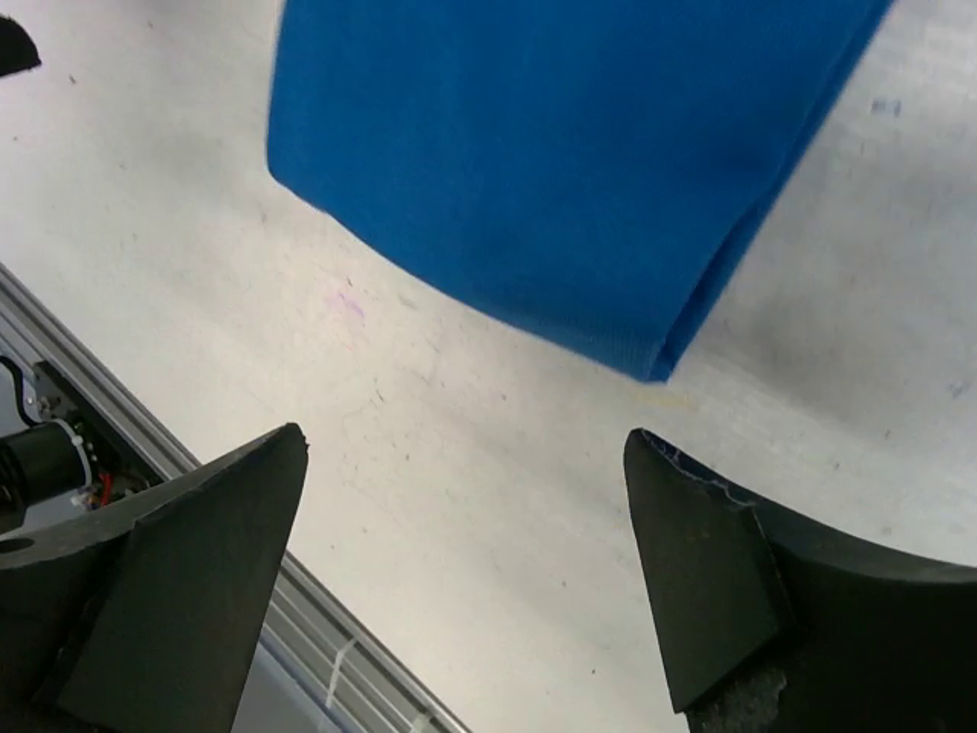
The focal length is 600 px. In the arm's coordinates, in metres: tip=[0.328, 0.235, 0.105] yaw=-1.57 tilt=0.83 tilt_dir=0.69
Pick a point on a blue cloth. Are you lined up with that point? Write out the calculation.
Blue cloth: pixel (574, 164)
Where the gripper would land if it went straight down: (612, 365)
Offset right in the picture ≈ -0.004 m
Offset up in the picture ≈ 0.069 m
Picture right, in the arm's axes = (cos(yaw), sin(yaw)) = (cos(-1.57), sin(-1.57)) = (0.001, -1.000)
Picture up, in the arm's axes = (-sin(yaw), cos(yaw)) = (1.000, 0.001)
Move = offset right · picture right + offset up · picture up = -0.004 · (0.001, -1.000) + 0.069 · (1.000, 0.001) = (0.069, 0.004) m
Goal = tip + move = (0.328, 0.235) + (0.069, 0.004) = (0.397, 0.239) m
Length of the move = √(0.069² + 0.004²) = 0.069 m
Lined up (within 0.02 m)? 0.069 ≥ 0.02, so no
